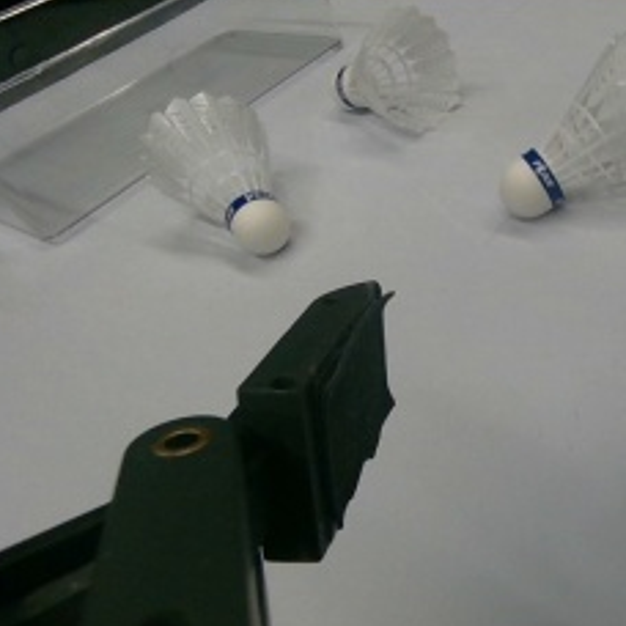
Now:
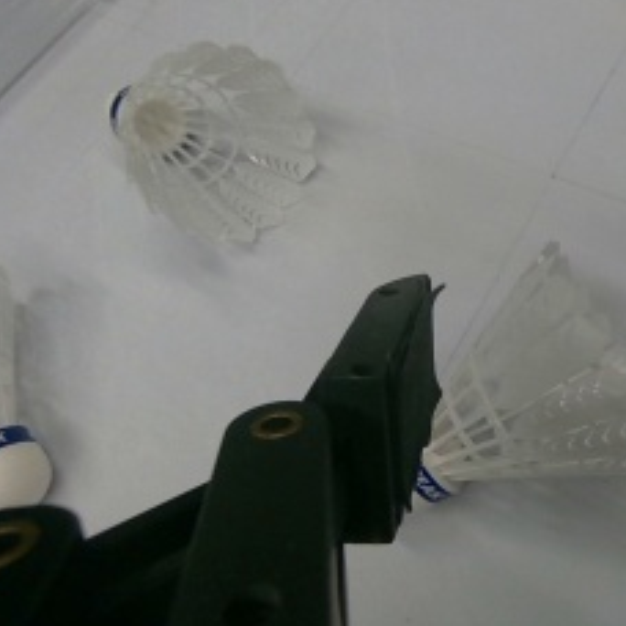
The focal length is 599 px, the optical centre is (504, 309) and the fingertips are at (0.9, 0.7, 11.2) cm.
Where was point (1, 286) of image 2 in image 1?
[260, 123]
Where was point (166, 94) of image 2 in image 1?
[370, 65]
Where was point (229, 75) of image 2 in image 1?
[413, 46]
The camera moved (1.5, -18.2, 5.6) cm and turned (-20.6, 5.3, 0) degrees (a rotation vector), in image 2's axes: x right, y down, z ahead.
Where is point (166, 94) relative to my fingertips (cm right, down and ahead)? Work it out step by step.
Match in image 1: (370, 65)
Lens distortion: small
With the camera's turn undone = (370, 65) rotated by (20.6, -5.3, 0) degrees = (265, -259)
Shift in y = -259 - 94 = -353 px
Pixels from centre = -259 - 309 = -568 px
Depth = (focal length × move down - pixels from centre × move ahead) / shift = (599 × (-18.2) - (-568) × 5.6) / (-353) = (-10901.8 - (-3180.8)) / (-353) = -7721 / (-353) = 21.9 cm
Right of the camera ≈ -12.5 cm
Down from the camera ≈ -8.0 cm
Offset = (right, down, depth) - fingertips = (-12.5, -8.0, 21.9) - (0.9, 0.7, 11.2) = (-13.4, -8.7, 10.7) cm
Between the fingers? no
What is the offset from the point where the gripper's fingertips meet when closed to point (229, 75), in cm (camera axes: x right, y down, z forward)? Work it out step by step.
Match in image 1: (413, 46)
Lens distortion: small
With the camera's turn undone = (413, 46) rotated by (20.6, -5.3, 0) degrees = (320, -287)
Shift in y = -287 - 75 = -362 px
Pixels from centre = -287 - 309 = -596 px
Depth = (focal length × move down - pixels from centre × move ahead) / shift = (599 × (-18.2) - (-596) × 5.6) / (-362) = (-10901.8 - (-3337.6)) / (-362) = -7564.2 / (-362) = 20.9 cm
Right of the camera ≈ -9.7 cm
Down from the camera ≈ -8.3 cm
Offset = (right, down, depth) - fingertips = (-9.7, -8.3, 20.9) - (0.9, 0.7, 11.2) = (-10.6, -9.0, 9.7) cm
Between the fingers? no
